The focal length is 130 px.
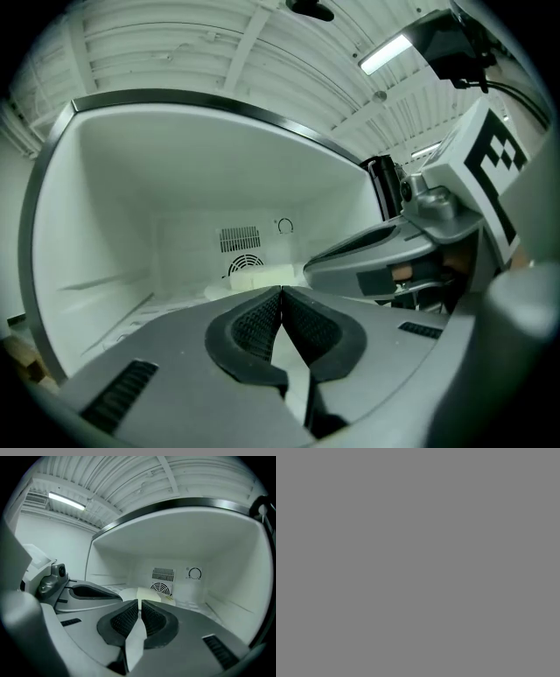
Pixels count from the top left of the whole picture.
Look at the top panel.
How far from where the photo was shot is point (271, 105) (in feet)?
6.111

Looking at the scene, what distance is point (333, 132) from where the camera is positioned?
2.890m

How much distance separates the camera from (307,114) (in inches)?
92.95

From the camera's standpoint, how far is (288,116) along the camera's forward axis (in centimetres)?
205.8

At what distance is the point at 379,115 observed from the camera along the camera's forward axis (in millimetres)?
2365

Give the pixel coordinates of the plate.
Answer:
[230,286]

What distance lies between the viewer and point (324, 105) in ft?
7.171

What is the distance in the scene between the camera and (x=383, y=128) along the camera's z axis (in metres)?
2.788

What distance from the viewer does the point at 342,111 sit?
92.20 inches
